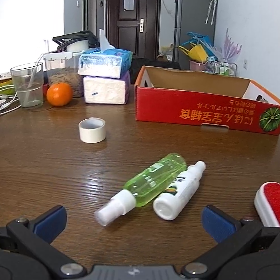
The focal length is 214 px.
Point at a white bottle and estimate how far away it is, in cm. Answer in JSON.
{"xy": [178, 192], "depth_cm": 21.3}
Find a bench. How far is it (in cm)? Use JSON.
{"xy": [22, 169], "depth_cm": 27.9}
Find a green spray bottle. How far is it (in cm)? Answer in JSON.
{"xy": [149, 183], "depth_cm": 22.5}
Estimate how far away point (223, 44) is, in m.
2.179
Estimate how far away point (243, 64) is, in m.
1.669
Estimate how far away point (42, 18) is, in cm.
211.7
